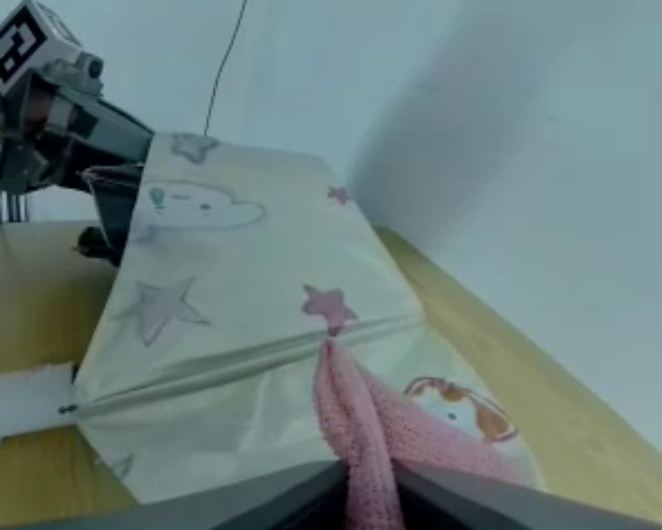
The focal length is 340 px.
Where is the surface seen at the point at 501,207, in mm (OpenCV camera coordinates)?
(222, -79, 412)

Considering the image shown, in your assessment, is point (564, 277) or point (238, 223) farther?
point (564, 277)

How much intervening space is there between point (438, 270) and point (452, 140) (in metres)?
0.20

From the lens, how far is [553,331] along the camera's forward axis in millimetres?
350

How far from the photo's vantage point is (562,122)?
0.33 m

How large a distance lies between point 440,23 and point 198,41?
785mm

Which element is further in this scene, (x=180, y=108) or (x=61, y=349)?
(x=180, y=108)

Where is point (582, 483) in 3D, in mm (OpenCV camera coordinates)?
(204, 178, 199)

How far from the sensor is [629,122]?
0.27 m

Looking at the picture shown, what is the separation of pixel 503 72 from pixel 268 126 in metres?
0.80

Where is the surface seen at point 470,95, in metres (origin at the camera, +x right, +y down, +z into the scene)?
(0.197, -0.251, 0.447)

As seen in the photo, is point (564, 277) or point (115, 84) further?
point (115, 84)

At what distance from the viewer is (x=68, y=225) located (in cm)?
34.7

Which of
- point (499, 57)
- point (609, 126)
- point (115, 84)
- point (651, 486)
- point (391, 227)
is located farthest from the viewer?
point (115, 84)

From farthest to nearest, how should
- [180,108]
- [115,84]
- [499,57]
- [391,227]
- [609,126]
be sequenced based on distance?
[180,108]
[115,84]
[391,227]
[499,57]
[609,126]

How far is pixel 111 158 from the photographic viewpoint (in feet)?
0.88

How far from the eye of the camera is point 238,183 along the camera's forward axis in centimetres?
24.2

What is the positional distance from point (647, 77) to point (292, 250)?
0.40 meters

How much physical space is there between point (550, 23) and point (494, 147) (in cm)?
17.9

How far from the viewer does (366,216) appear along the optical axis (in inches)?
26.05

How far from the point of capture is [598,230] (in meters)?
0.30

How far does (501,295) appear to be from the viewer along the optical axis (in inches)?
16.33

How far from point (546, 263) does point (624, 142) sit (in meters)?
0.16
